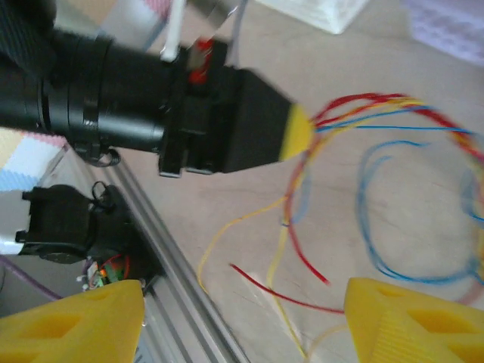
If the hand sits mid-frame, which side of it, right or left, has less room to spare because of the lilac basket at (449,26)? right
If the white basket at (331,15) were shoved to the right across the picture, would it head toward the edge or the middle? the edge
